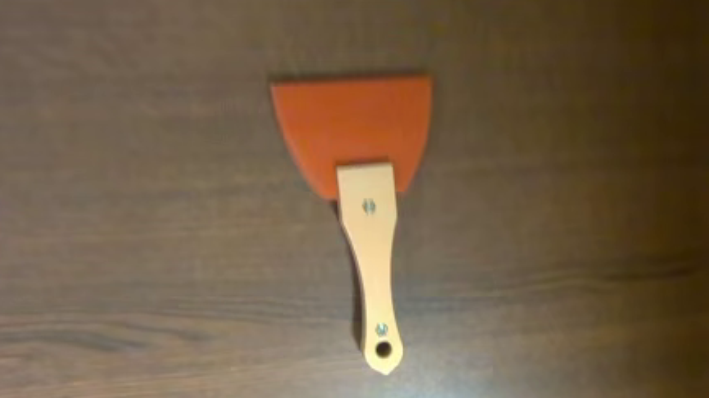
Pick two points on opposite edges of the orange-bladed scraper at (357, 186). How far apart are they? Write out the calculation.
Actual size ≈ 17.4 cm
Edge pixels: (351, 78), (367, 361)
Size in the image = √((367 − 351)² + (361 − 78)²) = 283 px
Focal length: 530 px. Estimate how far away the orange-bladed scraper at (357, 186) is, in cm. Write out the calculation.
Depth = focal length × actual size ÷ size in the image = 530 × 17.4 ÷ 283 = 32.6 cm
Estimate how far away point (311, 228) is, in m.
0.331
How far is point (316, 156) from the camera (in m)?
0.324
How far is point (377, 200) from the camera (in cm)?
32.0
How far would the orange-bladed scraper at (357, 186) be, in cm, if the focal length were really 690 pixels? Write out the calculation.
Depth = focal length × actual size ÷ size in the image = 690 × 17.4 ÷ 283 = 42.4 cm
